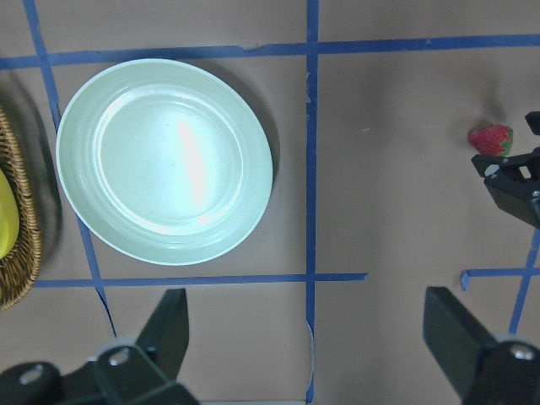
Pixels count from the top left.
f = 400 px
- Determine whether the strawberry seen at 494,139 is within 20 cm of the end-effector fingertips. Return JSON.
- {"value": false}
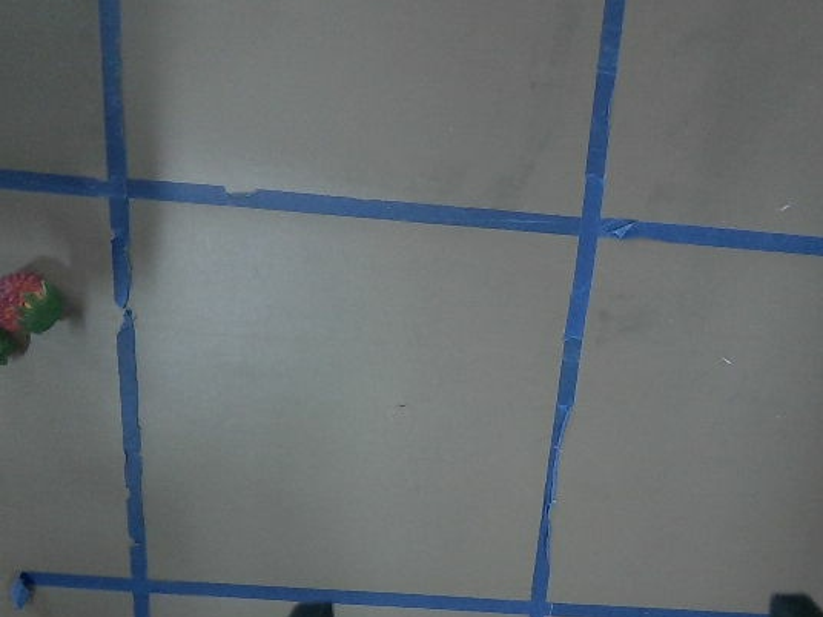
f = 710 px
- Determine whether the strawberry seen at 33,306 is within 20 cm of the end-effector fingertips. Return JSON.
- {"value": false}
